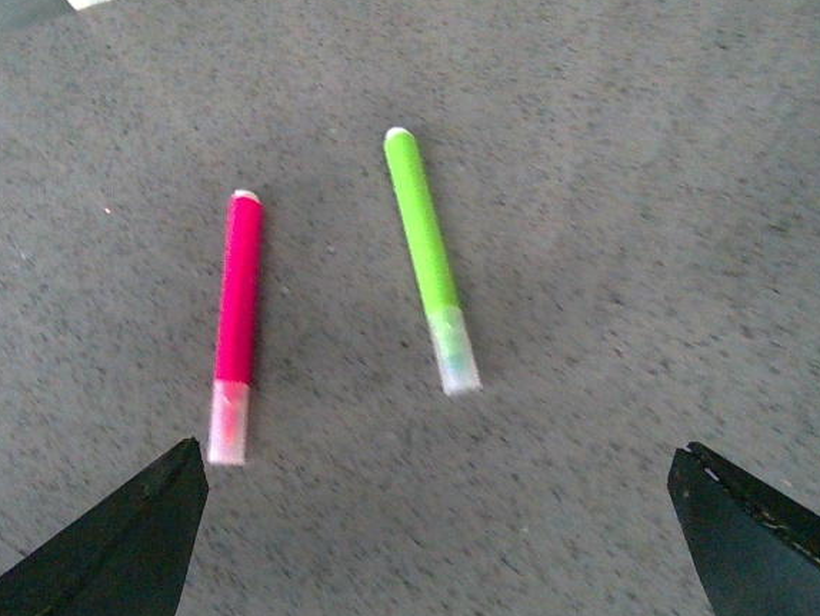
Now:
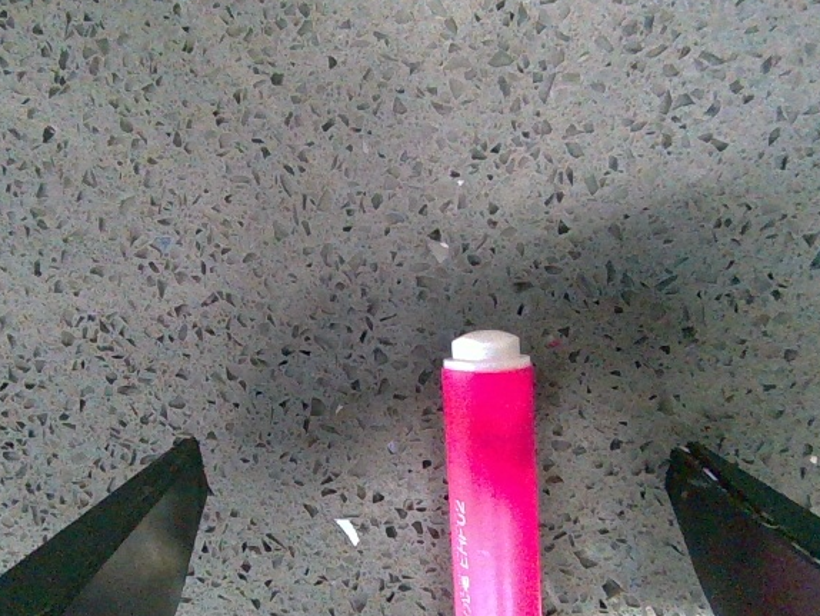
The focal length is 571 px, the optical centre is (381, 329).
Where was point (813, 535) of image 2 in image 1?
on the gripper
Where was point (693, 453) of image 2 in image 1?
on the gripper
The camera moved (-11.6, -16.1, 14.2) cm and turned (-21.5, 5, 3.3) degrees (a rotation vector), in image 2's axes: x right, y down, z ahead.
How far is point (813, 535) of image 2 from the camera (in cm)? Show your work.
Match in image 1: it moves with the camera, so can't triangulate
Depth by eye ≈ 7.3 cm
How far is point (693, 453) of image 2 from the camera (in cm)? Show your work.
Match in image 1: it moves with the camera, so can't triangulate
Depth by eye ≈ 9.9 cm
